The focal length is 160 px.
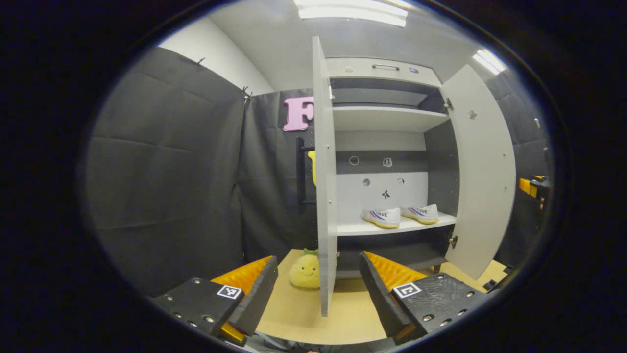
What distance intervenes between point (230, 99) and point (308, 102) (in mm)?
650

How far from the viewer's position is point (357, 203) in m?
0.79

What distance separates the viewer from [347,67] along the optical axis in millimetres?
494

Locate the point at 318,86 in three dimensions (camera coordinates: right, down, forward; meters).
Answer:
(0.008, -0.190, 0.237)

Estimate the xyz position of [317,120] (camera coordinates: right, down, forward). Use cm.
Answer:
(0.7, -10.6, 23.5)

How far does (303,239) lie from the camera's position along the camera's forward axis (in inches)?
42.77

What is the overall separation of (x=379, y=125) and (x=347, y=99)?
233 millimetres

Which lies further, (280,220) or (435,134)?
(280,220)

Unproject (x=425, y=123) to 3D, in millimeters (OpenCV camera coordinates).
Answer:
(520, -295, 545)

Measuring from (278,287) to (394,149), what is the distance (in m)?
1.06

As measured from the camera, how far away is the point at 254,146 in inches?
43.68

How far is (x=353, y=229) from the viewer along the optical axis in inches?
21.44

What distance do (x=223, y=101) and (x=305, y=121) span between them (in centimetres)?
68.0

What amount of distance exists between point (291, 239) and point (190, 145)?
1.00 m

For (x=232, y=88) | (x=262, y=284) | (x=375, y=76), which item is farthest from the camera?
(x=232, y=88)

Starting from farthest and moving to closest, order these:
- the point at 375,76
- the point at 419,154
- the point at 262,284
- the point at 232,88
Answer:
the point at 232,88
the point at 419,154
the point at 375,76
the point at 262,284

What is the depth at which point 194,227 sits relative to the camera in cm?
65.9

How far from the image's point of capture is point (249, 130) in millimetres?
1130

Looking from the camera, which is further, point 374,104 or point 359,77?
point 374,104

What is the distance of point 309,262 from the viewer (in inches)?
26.25

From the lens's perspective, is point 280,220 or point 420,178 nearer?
point 420,178

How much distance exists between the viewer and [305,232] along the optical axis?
1078 millimetres

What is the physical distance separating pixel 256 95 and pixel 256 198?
3.390 feet
